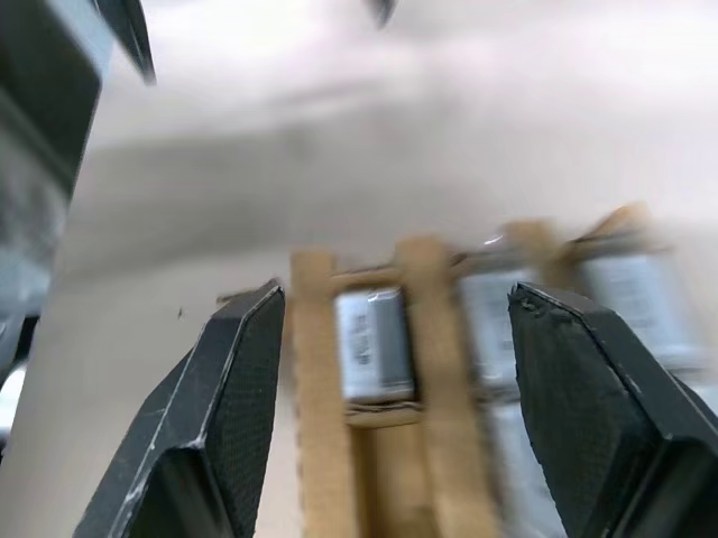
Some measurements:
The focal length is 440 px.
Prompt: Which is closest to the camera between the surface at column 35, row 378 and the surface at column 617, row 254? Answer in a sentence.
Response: The surface at column 617, row 254 sits closer.

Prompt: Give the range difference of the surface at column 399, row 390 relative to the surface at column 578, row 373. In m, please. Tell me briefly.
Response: Roughly 0.069 m farther from the camera.

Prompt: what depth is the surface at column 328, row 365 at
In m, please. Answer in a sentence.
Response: It's about 0.152 m away.

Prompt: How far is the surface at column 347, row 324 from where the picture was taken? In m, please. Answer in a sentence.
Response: The surface at column 347, row 324 sits about 0.149 m away.

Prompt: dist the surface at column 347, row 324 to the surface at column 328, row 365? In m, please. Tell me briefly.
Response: About 0.016 m apart.

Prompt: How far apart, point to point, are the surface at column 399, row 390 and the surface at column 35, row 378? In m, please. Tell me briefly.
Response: Around 0.168 m.

